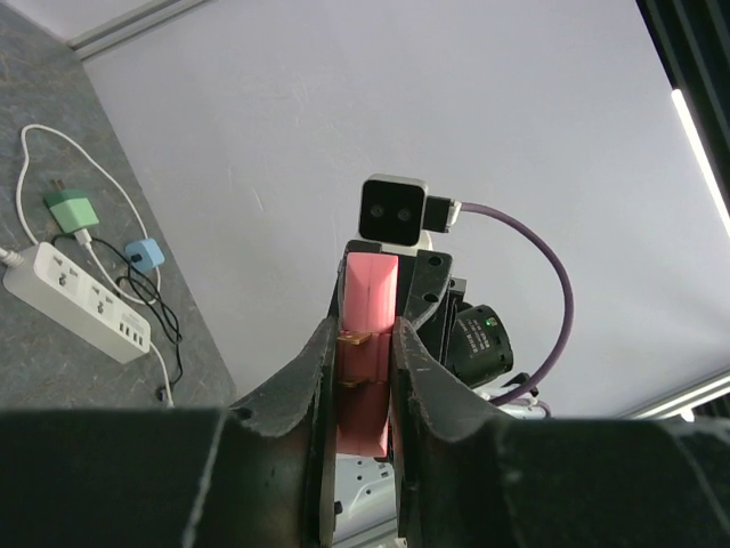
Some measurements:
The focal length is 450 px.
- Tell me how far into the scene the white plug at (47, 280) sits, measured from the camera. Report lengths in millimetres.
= 405
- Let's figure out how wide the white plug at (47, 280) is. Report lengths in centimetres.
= 5.5
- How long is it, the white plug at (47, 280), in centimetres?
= 15.7
